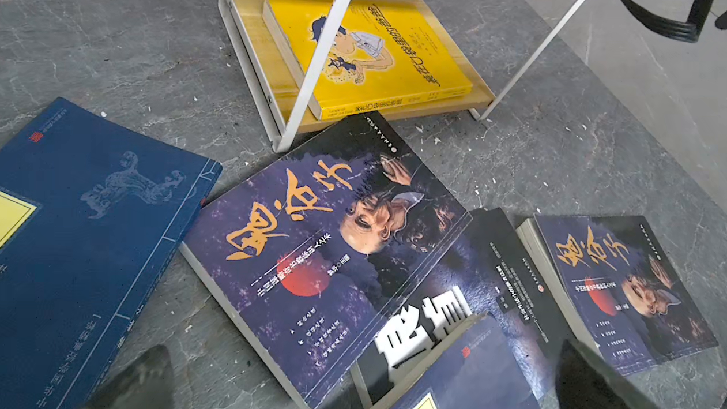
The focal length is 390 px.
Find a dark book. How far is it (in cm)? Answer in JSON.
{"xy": [311, 249], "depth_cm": 28.6}
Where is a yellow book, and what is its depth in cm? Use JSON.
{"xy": [388, 64], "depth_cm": 42.1}
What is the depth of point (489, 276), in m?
0.352
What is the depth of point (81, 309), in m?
0.224
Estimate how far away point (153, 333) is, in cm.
24.3
